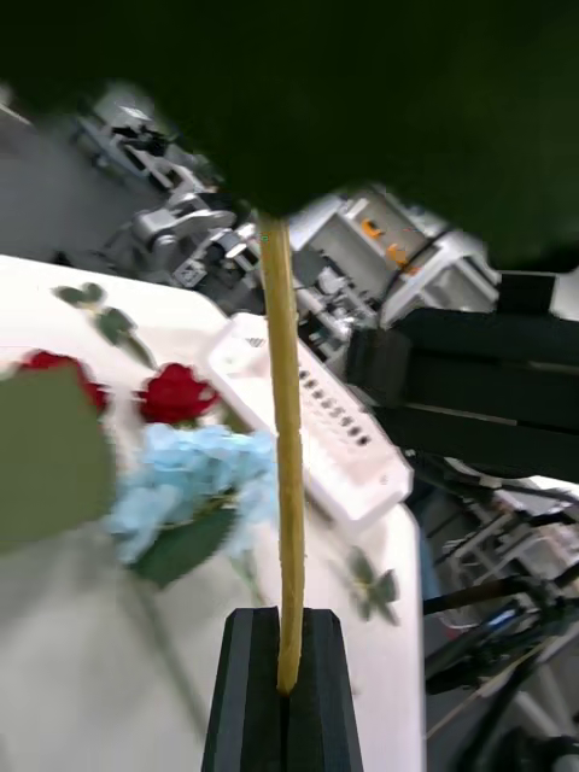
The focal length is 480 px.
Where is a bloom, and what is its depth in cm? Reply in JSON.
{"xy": [174, 392], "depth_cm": 52.3}
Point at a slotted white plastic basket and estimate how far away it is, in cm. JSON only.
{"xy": [346, 462], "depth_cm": 92.1}
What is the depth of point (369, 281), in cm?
540.8
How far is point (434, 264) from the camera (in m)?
5.28
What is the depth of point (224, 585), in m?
0.44
